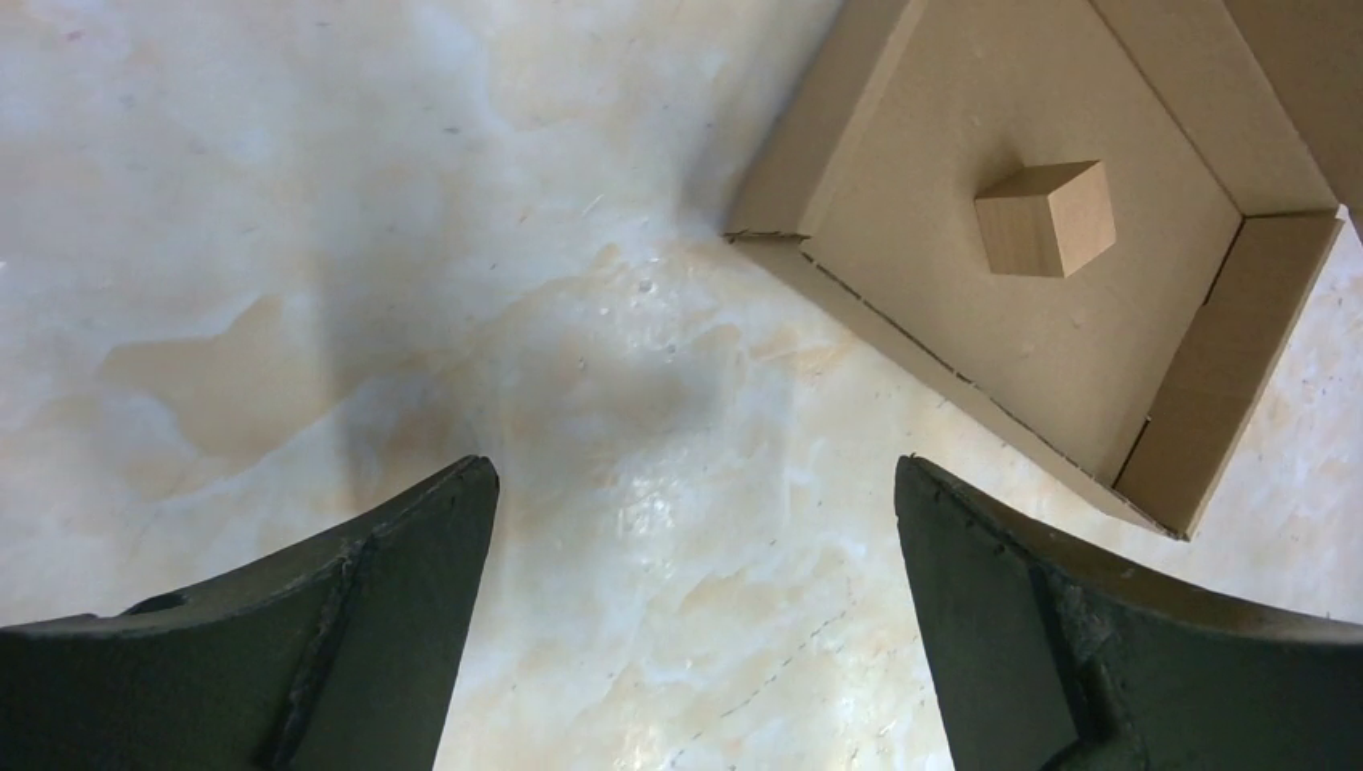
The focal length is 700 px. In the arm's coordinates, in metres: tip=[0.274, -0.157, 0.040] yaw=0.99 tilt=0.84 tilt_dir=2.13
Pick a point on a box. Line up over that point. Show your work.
Box: at (1109, 362)
Spot straight below the gripper: (644, 448)
Error right in the image ≈ 0.182 m
Error up in the image ≈ 0.015 m
Image right, in the arm's axes = (cos(yaw), sin(yaw)) = (cos(0.99), sin(0.99)) = (0.549, 0.836)
Image up, in the arm's axes = (-sin(yaw), cos(yaw)) = (-0.836, 0.549)
Move = error right × image right + error up × image up = 0.182 × (0.549, 0.836) + 0.015 × (-0.836, 0.549) = (0.087, 0.160) m
New position = tip + move = (0.274, -0.157) + (0.087, 0.160) = (0.361, 0.003) m
Distance to move = √(0.087² + 0.160²) = 0.182 m
Lined up to begin with (within 0.02 m)? 0.182 ≥ 0.02, so no
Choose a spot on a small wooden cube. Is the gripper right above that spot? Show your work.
Small wooden cube: at (1043, 212)
Spot straight below the gripper: (644, 448)
Error right in the image ≈ 0.108 m
Error up in the image ≈ 0.061 m
Image right, in the arm's axes = (cos(yaw), sin(yaw)) = (cos(0.99), sin(0.99)) = (0.549, 0.836)
Image up, in the arm's axes = (-sin(yaw), cos(yaw)) = (-0.836, 0.549)
Move = error right × image right + error up × image up = 0.108 × (0.549, 0.836) + 0.061 × (-0.836, 0.549) = (0.008, 0.124) m
New position = tip + move = (0.274, -0.157) + (0.008, 0.124) = (0.282, -0.033) m
Distance to move = √(0.008² + 0.124²) = 0.124 m
Lined up (within 0.02 m)? 0.124 ≥ 0.02, so no
